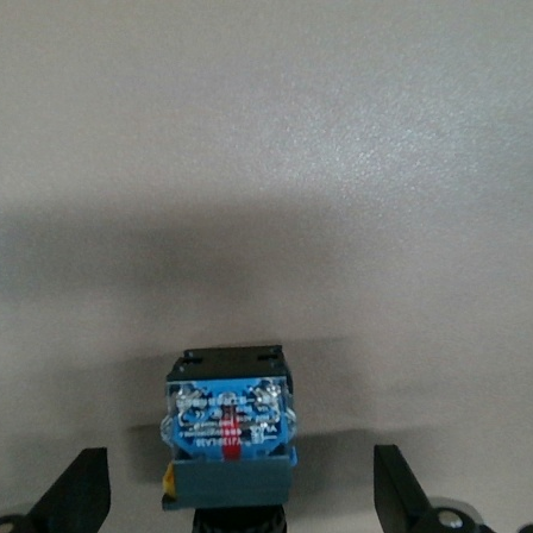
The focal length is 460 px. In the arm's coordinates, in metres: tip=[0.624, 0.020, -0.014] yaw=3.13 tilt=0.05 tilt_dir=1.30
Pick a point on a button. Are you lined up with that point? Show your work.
Button: pixel (230, 434)
Spot straight below the gripper: (241, 454)
Offset right in the image ≈ 0.000 m
Offset up in the image ≈ 0.026 m
Image right, in the arm's axes = (cos(yaw), sin(yaw)) = (cos(3.13), sin(3.13)) = (-1.000, 0.012)
Image up, in the arm's axes = (-sin(yaw), cos(yaw)) = (-0.012, -1.000)
Move = offset right · image right + offset up · image up = 0.000 · (-1.000, 0.012) + 0.026 · (-0.012, -1.000) = (0.000, -0.026) m
New position = tip + move = (0.624, 0.020) + (0.000, -0.026) = (0.624, -0.006) m
Length of the move = √(0.000² + (-0.026)²) = 0.026 m
Lined up (within 0.02 m)? 0.026 ≥ 0.02, so no
